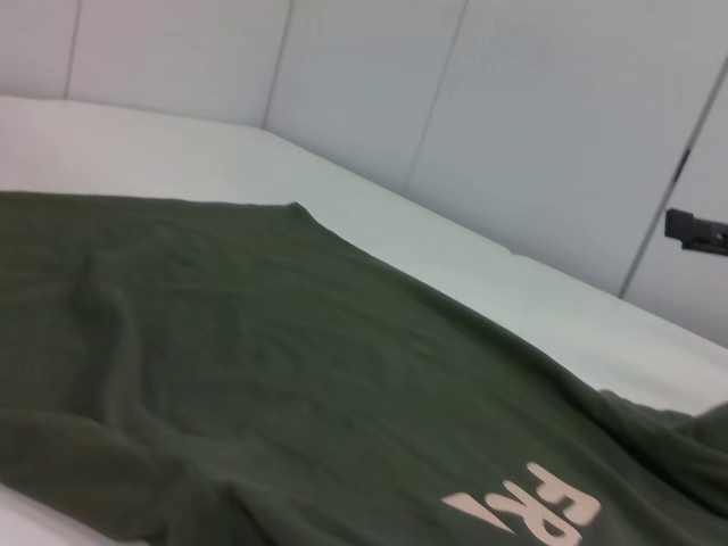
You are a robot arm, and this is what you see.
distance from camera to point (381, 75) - 115.3 cm
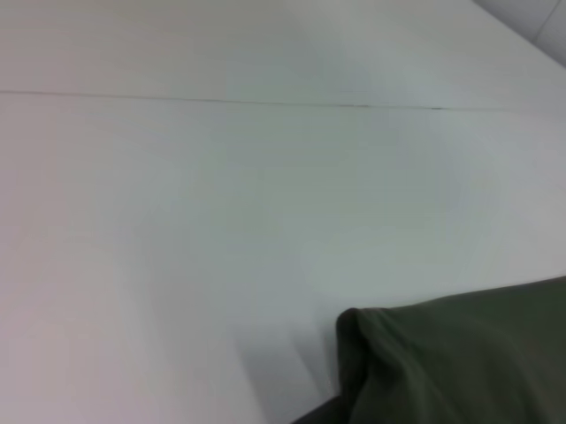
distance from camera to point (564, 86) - 88.6 cm
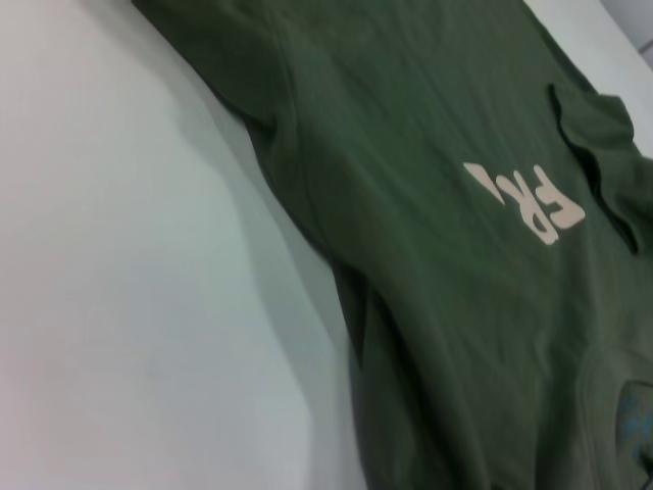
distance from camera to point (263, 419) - 19.2 cm
